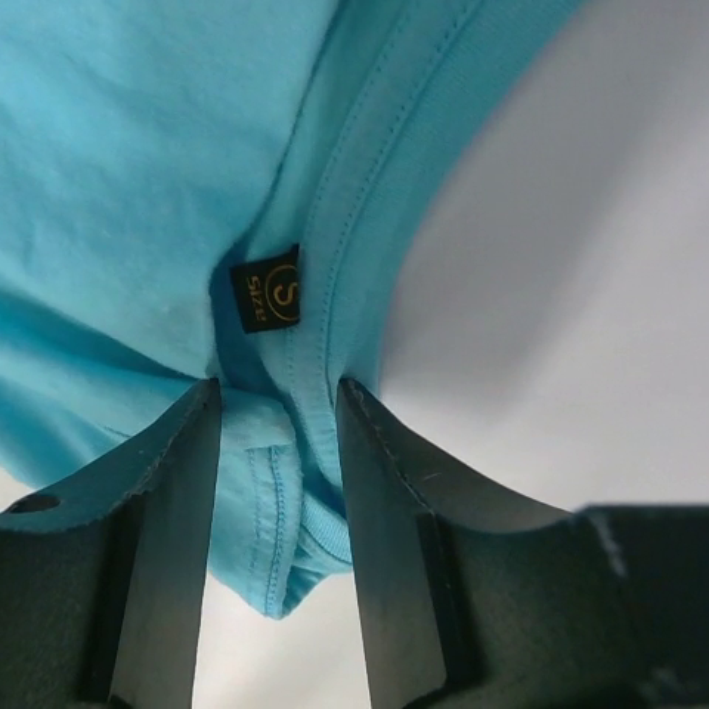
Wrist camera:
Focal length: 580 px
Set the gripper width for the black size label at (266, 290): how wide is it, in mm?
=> 15 millimetres.
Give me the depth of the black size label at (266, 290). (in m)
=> 0.133 metres.
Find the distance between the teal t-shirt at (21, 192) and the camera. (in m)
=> 0.121 metres.
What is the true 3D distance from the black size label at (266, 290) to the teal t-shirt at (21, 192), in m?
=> 0.058 metres.
